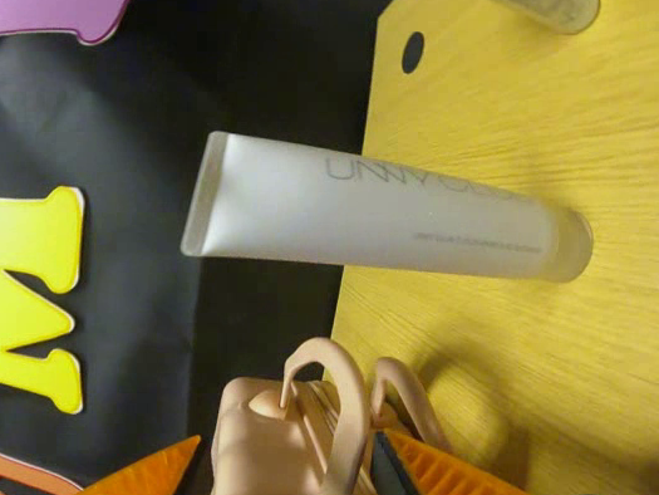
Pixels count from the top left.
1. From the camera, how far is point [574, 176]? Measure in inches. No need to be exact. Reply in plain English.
The distance from the camera to point [574, 176] is 7in.
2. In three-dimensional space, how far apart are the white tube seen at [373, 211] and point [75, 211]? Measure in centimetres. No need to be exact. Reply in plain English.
From the white tube seen at [373, 211] to point [75, 211] it is 42cm.
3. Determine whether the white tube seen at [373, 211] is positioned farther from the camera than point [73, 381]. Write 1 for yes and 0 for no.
0
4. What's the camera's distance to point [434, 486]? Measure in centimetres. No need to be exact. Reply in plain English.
The z-distance from the camera to point [434, 486] is 9cm.
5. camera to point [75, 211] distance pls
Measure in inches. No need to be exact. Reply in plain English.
Point [75, 211] lies at roughly 16in from the camera.
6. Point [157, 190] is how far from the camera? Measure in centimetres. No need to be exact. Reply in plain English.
From where the picture was taken, point [157, 190] is about 43cm away.
